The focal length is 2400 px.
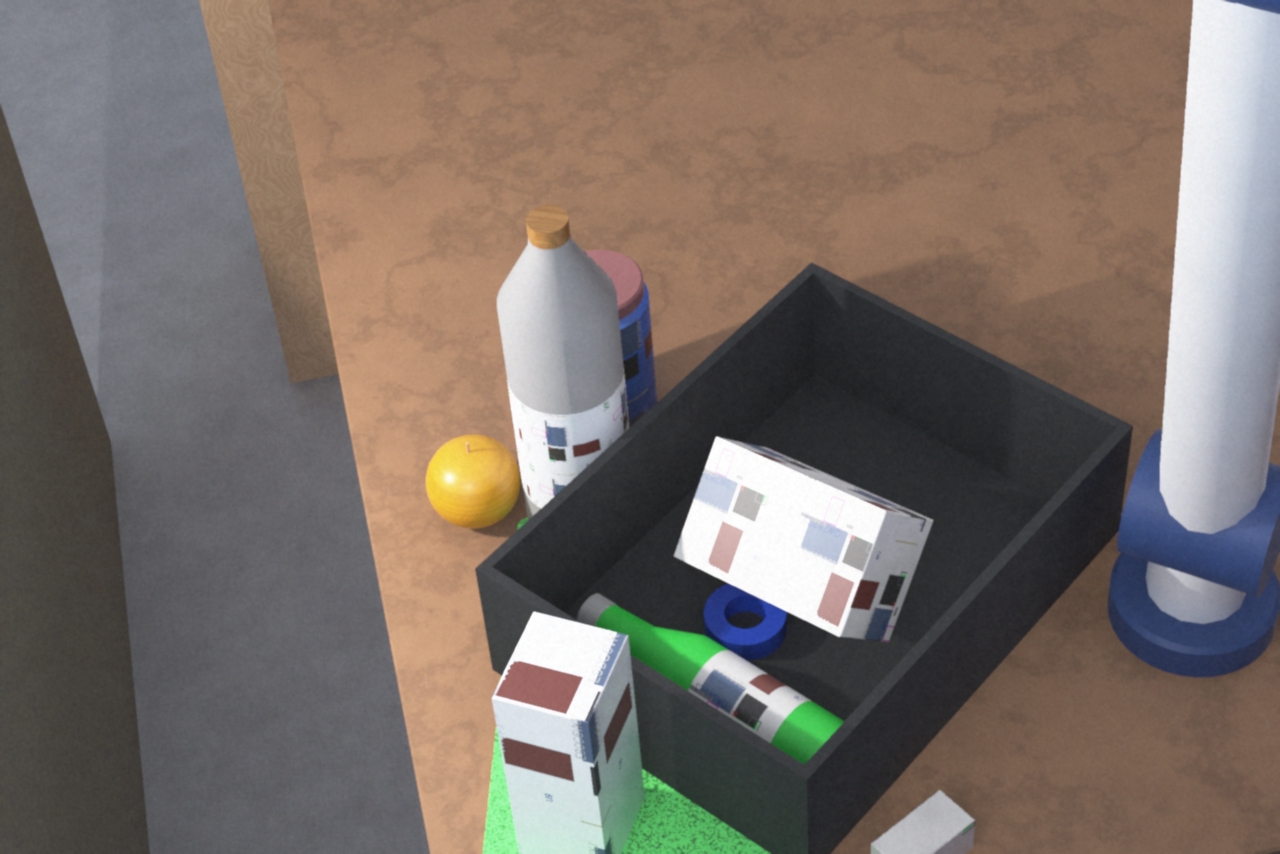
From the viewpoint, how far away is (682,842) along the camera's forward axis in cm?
170.1

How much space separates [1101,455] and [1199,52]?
0.512 m

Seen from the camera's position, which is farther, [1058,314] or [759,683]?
[1058,314]

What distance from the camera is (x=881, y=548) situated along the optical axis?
1709mm

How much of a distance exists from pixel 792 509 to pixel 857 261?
415 millimetres

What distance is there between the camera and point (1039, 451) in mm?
1864

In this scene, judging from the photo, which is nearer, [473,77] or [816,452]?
[816,452]

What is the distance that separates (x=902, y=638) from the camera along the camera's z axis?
5.935 ft

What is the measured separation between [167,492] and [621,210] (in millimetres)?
1094

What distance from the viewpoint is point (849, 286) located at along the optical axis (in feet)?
6.248

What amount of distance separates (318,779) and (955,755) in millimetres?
1168

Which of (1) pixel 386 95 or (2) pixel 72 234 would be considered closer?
(1) pixel 386 95

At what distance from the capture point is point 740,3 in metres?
2.360

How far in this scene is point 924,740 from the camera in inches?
68.31

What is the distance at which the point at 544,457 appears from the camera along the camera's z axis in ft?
5.969

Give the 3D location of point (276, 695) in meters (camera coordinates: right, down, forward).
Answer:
(-0.427, 0.315, 2.815)

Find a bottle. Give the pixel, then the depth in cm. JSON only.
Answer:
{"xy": [560, 357], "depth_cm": 173.5}

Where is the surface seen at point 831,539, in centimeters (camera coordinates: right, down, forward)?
(13.8, 8.1, 172.3)
